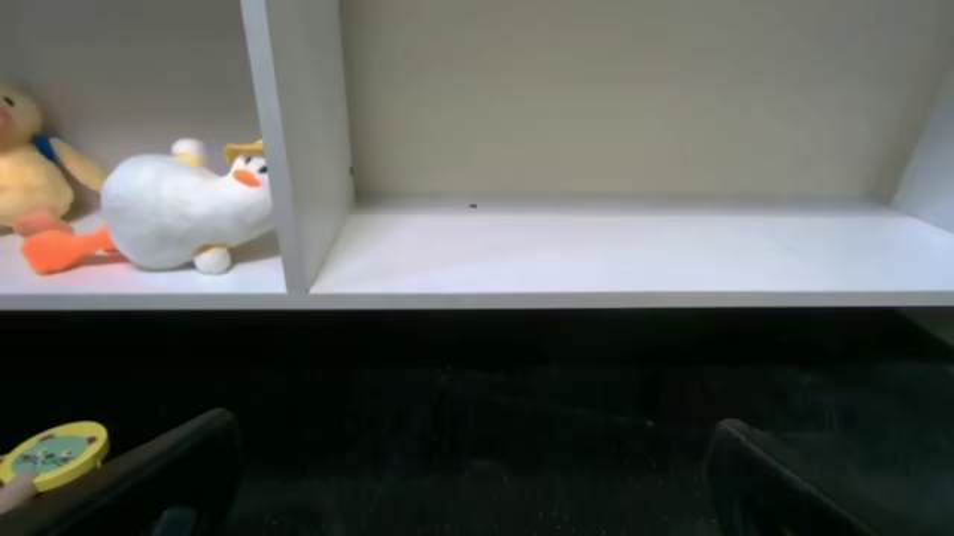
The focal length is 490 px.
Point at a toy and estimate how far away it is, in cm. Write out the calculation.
Location: (184, 213)
Opposite edges: (146, 155), (146, 267)
Apparent span = 267 - 155 = 112 px
Actual span ≈ 7.5 cm
Distance from the camera = focal length · actual span / apparent span = 490 · 7.5 / 112 = 32.8 cm
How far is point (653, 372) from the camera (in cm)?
39.2
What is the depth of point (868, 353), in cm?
41.7
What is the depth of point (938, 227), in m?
0.425
